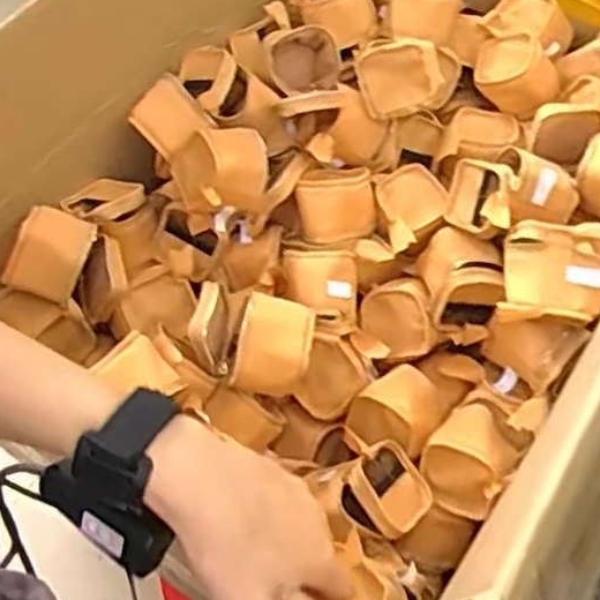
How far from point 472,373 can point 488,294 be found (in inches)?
3.87

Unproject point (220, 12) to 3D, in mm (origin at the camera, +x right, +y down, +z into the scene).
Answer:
(-88, -322, 861)

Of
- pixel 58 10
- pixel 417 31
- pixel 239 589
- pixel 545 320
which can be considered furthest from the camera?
pixel 417 31

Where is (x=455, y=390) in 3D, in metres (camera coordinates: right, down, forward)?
(0.155, 0.089, 0.807)

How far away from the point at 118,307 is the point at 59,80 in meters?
0.225

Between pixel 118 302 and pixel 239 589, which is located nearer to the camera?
pixel 239 589

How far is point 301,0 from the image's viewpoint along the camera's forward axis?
3.034ft

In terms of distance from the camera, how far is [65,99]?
0.750 m

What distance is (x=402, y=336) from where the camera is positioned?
0.802 m

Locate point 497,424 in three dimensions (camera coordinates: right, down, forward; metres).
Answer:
(0.186, 0.115, 0.760)

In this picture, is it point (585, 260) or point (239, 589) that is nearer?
point (239, 589)

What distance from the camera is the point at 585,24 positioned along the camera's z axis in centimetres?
91.8

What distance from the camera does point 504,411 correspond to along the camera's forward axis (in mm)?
774

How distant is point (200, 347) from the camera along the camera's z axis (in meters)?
0.726

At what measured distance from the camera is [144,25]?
78.5 centimetres

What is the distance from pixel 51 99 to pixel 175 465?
0.483 m

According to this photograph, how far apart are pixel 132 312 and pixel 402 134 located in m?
0.346

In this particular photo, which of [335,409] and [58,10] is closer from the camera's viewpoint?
[58,10]

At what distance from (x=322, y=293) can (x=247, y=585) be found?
1.377ft

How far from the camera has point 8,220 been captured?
74.5cm

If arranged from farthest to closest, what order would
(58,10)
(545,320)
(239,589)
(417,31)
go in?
(417,31) > (545,320) > (58,10) > (239,589)

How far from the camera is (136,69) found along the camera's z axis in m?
0.812

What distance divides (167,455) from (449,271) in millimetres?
467
